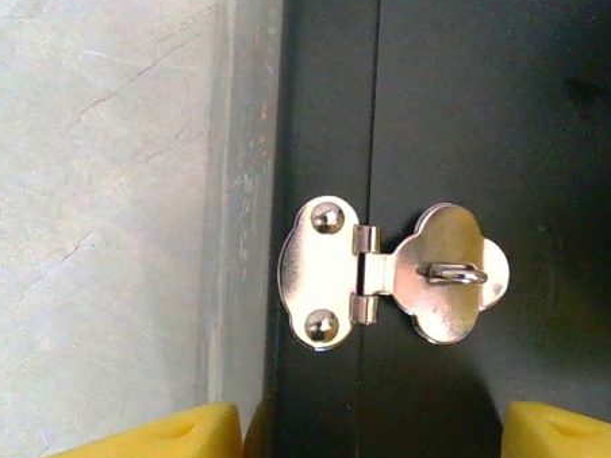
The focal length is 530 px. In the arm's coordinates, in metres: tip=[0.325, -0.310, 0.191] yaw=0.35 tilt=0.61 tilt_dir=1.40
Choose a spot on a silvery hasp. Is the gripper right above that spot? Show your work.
Silvery hasp: at (396, 272)
Spot straight below the gripper: (372, 430)
Offset right in the picture ≈ 0.000 m
Offset up in the picture ≈ 0.028 m
Picture right, in the arm's axes = (cos(yaw), sin(yaw)) = (cos(0.35), sin(0.35)) = (0.939, 0.343)
Picture up, in the arm's axes = (-sin(yaw), cos(yaw)) = (-0.343, 0.939)
Move = offset right × picture right + offset up × picture up = 0.000 × (0.939, 0.343) + 0.028 × (-0.343, 0.939) = (-0.010, 0.026) m
Target = tip + move = (0.325, -0.310) + (-0.010, 0.026) = (0.315, -0.284) m
Distance to move = √((-0.010)² + 0.026²) = 0.028 m
Lined up (within 0.02 m)? 0.028 ≥ 0.02, so no
